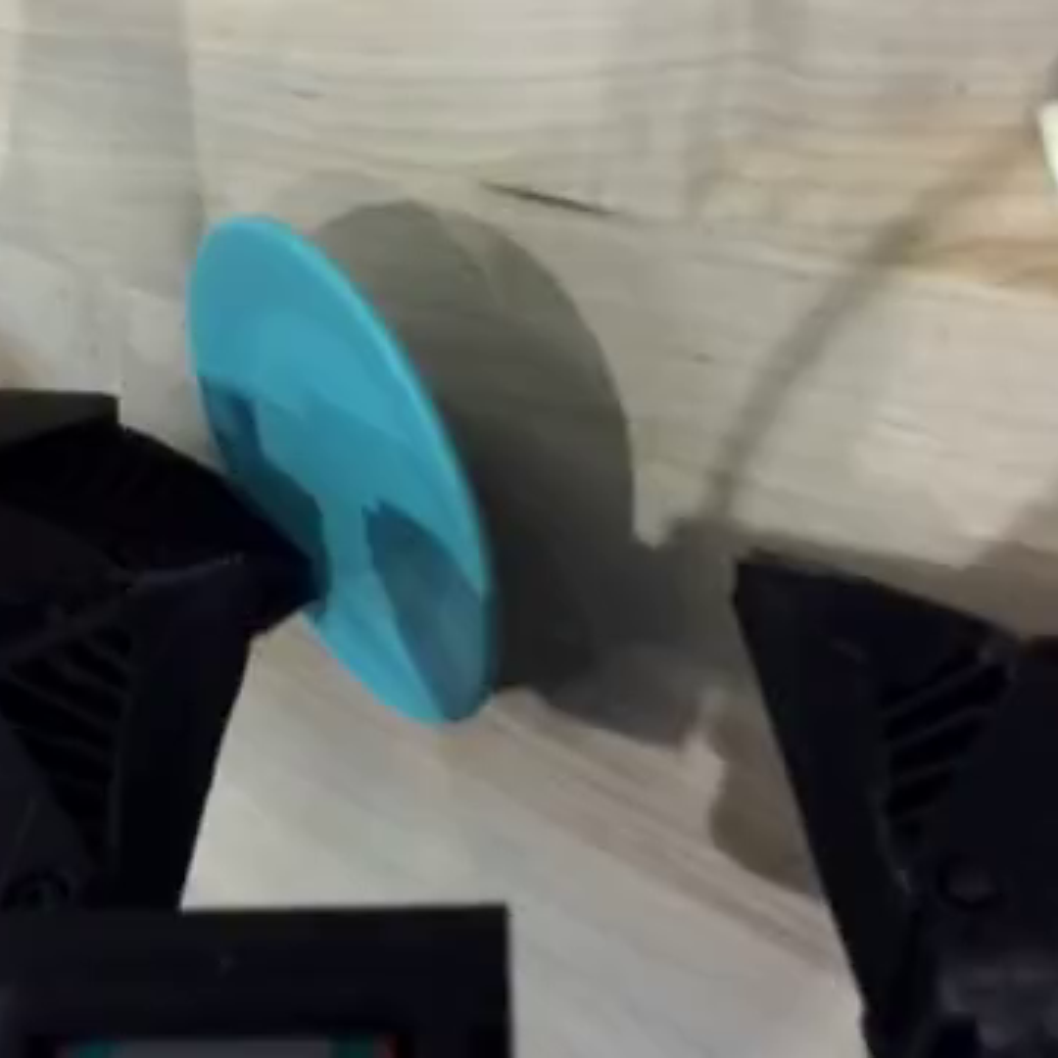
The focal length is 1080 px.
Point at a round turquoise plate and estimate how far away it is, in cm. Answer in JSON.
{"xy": [339, 456], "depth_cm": 23.2}
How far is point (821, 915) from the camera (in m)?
0.214
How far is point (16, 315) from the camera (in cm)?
32.8
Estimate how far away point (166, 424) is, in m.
0.299
